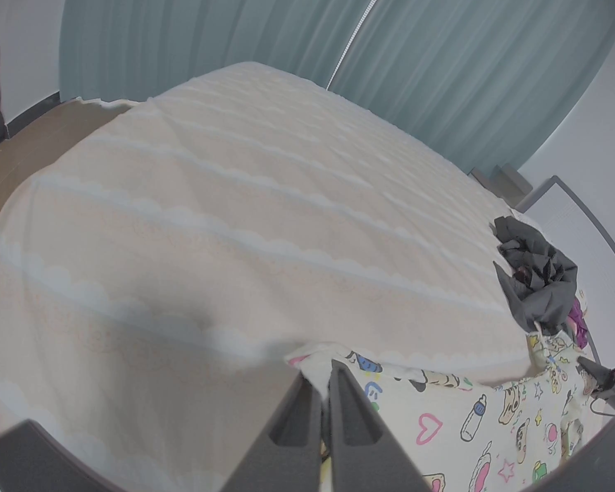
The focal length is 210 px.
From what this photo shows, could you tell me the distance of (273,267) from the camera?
0.153 metres

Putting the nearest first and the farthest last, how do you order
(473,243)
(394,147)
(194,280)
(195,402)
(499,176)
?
1. (195,402)
2. (194,280)
3. (473,243)
4. (394,147)
5. (499,176)

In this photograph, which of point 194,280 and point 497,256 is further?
point 497,256

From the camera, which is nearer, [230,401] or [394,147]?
[230,401]

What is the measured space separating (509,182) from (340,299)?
197.2 centimetres

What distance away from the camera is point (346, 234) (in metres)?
0.207

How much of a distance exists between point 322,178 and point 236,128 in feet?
0.457

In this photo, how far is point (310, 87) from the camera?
0.652 m

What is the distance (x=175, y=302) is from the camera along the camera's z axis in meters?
0.112

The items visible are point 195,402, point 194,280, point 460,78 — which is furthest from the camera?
point 460,78

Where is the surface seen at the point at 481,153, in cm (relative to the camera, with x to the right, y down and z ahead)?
(127.4, -70.3, 121.7)

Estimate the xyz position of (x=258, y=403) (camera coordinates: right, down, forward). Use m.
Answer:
(-0.026, 0.080, 0.094)

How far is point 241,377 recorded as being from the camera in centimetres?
10.1

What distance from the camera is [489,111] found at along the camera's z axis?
3.120 feet

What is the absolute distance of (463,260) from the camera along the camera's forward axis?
0.286 meters

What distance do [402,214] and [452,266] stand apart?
10.3cm

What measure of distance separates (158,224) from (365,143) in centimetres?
43.1

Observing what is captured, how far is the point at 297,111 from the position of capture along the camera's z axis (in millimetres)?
400

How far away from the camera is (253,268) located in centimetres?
14.6

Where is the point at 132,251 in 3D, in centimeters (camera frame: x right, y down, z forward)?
(-11.4, 0.3, 11.8)

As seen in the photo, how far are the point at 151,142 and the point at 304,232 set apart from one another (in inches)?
7.63

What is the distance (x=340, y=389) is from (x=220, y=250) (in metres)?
0.116

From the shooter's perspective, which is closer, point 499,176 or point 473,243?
point 473,243
